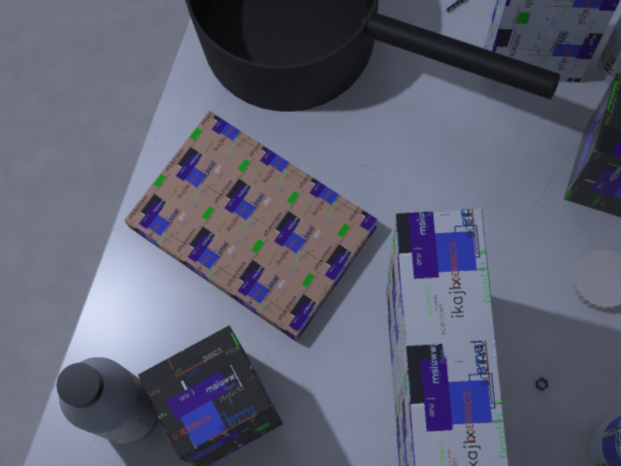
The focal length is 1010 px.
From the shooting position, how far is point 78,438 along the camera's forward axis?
855 millimetres

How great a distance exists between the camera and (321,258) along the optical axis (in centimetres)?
86.7

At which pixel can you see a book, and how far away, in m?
(252,224), 0.878 m

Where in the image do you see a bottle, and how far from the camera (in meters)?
[106,401], 0.724 meters

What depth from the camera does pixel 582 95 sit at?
0.93 metres

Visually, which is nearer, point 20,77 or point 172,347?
point 172,347

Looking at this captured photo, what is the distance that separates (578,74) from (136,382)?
0.48 m

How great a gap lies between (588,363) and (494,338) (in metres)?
0.24

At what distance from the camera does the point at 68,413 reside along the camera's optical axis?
28.94 inches

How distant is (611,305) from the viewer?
0.85 metres

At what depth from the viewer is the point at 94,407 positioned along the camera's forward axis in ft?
2.36

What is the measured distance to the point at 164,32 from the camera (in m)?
1.70

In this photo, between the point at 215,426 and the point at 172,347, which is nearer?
the point at 215,426

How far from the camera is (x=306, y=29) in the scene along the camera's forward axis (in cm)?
95.2

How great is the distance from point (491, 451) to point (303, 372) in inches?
10.51

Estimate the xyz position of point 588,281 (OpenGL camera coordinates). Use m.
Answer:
(0.240, -0.041, -0.862)

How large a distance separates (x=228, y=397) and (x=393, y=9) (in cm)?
42.3

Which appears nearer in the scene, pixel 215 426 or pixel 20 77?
pixel 215 426

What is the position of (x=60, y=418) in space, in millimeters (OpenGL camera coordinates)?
(-213, -158, -860)
